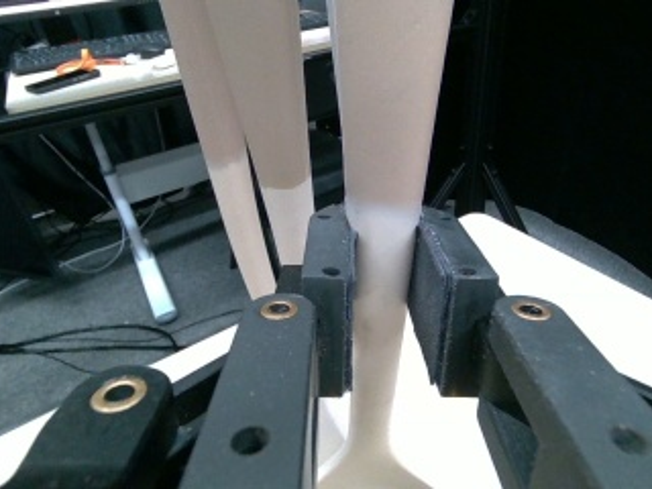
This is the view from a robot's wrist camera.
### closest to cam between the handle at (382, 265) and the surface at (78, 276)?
the handle at (382, 265)

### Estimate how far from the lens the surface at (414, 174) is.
approximately 8.8 cm

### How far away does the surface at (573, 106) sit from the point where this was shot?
approximately 124.1 cm

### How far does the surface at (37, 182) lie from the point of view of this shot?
approximately 184.0 cm

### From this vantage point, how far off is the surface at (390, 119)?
approximately 8.0 cm

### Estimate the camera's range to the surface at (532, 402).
approximately 6.0 cm

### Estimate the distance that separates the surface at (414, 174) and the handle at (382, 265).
approximately 2.3 cm

